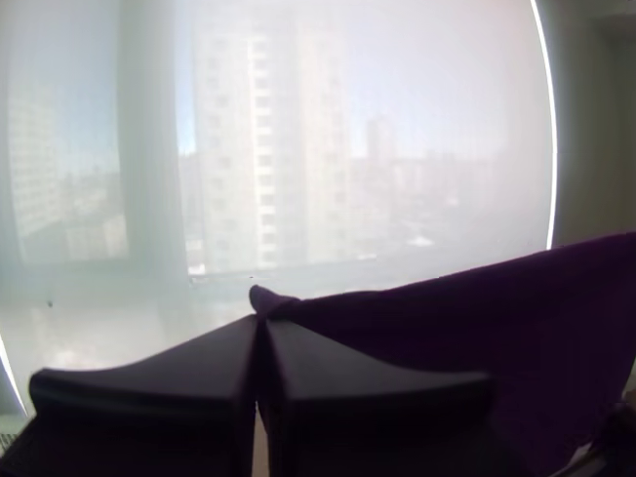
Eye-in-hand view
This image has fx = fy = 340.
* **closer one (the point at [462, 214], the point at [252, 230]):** The point at [252, 230]
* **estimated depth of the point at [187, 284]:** 75.1 cm
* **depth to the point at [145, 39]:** 59.1 cm
